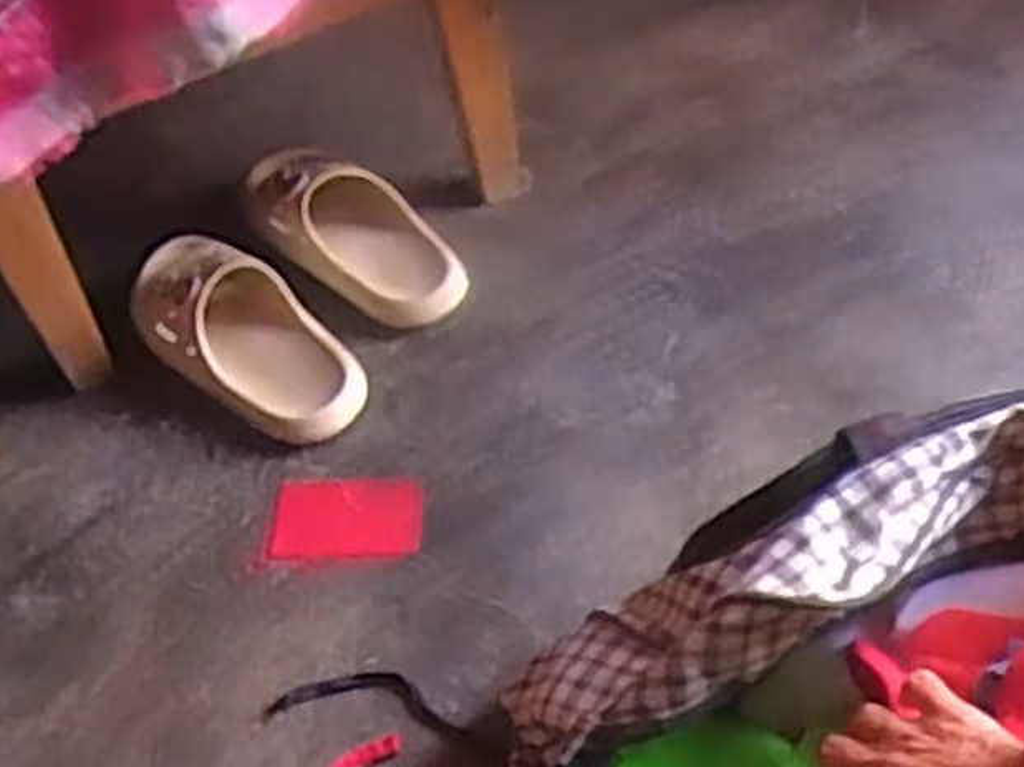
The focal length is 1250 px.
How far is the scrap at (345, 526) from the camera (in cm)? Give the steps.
Endpoints: (271, 518), (423, 518)
Physical span ~ 10.3 cm
Span in pixels = 423 - 271 = 152 px
Distance from the camera = focal length * physical span / span in pixels = 1250 * 10.3 / 152 = 84.7 cm
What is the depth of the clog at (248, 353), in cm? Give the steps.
Endpoints: (144, 261), (358, 416)
Physical span ~ 19.3 cm
Span in pixels = sqrt((358 - 144)**2 + (416 - 261)**2) = 264 px
Distance from the camera = focal length * physical span / span in pixels = 1250 * 19.3 / 264 = 91.4 cm
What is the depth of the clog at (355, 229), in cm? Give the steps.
Endpoints: (255, 164), (459, 305)
Physical span ~ 19.5 cm
Span in pixels = sqrt((459 - 255)**2 + (305 - 164)**2) = 248 px
Distance from the camera = focal length * physical span / span in pixels = 1250 * 19.5 / 248 = 98.3 cm
